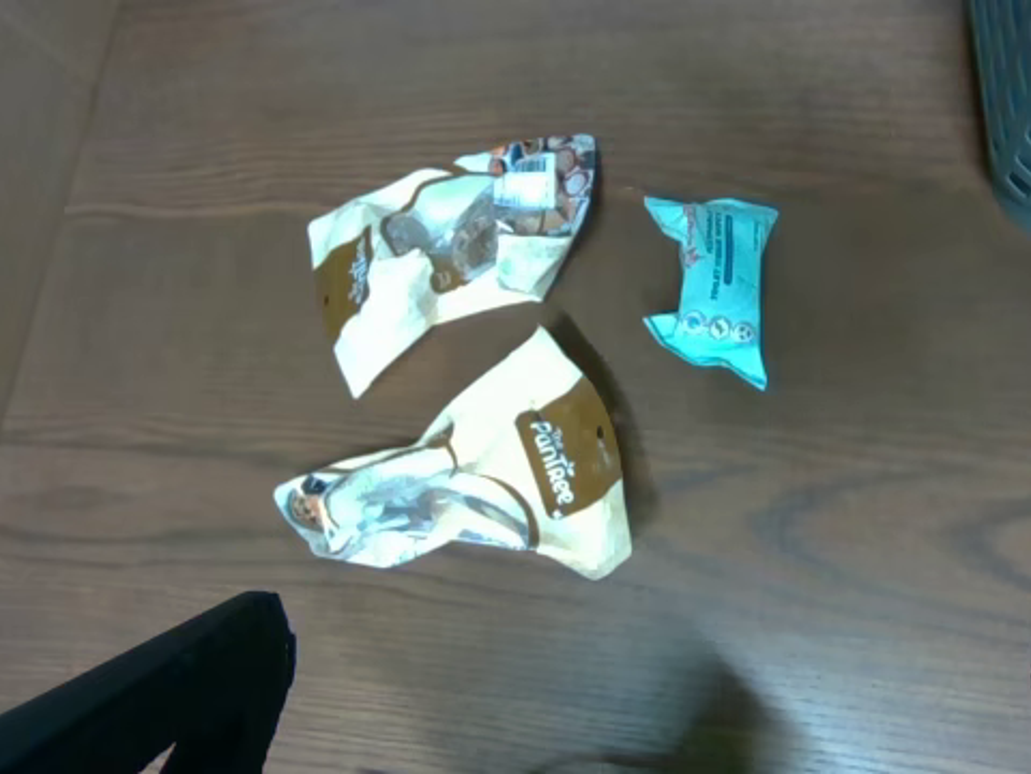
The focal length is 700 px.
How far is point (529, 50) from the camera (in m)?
0.532
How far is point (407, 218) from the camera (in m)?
0.490
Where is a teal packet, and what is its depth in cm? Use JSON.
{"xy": [712, 332], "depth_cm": 40.4}
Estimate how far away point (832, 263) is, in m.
0.446
